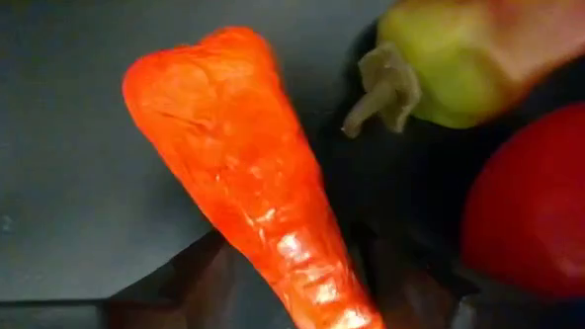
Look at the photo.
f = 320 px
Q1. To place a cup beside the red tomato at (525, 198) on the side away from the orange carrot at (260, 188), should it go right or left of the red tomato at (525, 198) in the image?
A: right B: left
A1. A

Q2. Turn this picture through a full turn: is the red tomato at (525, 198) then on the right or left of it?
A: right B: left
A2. A

